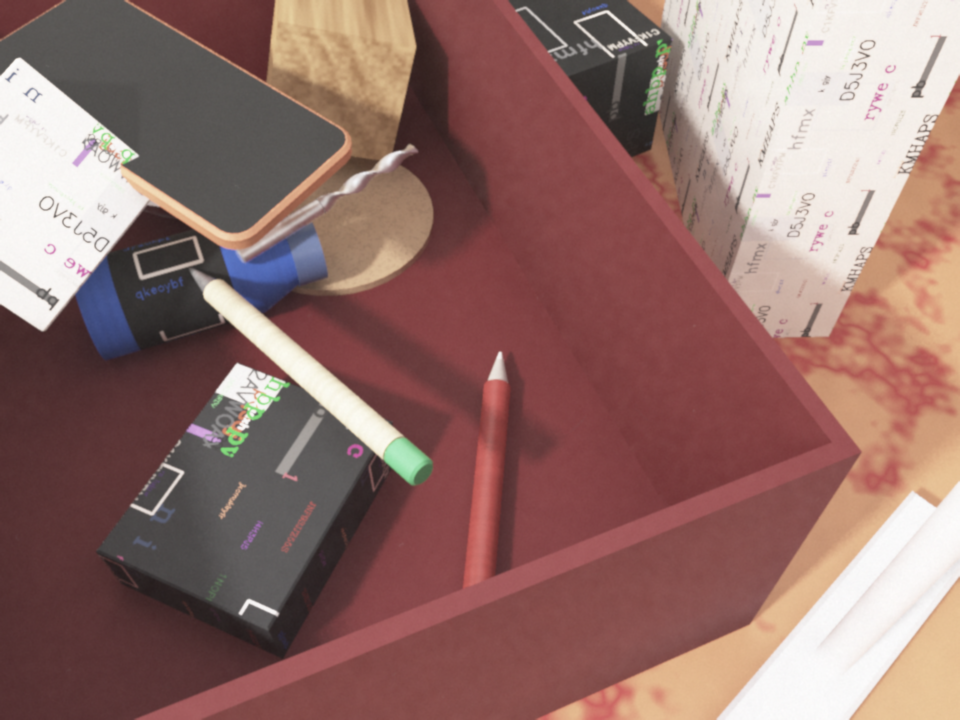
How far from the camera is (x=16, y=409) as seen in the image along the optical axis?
0.38 m

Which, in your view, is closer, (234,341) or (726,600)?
(726,600)

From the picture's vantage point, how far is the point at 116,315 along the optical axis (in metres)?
0.37

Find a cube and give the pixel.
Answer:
(346, 64)

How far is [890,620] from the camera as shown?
264 millimetres

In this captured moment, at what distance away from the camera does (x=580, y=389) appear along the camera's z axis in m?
0.39

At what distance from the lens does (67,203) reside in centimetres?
32.3

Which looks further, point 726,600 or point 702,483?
point 702,483

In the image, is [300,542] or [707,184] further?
[707,184]

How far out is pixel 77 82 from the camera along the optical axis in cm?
35.0

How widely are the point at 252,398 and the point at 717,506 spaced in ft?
0.64

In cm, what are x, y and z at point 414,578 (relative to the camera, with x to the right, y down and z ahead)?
(-2.4, 8.1, 33.5)

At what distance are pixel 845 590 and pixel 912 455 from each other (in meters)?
0.08

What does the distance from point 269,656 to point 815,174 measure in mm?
261

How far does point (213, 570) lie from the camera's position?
306mm

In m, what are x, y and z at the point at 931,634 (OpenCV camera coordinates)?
(0.162, 0.099, 0.326)

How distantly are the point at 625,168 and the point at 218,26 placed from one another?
0.28 meters

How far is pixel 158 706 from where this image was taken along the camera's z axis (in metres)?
0.31
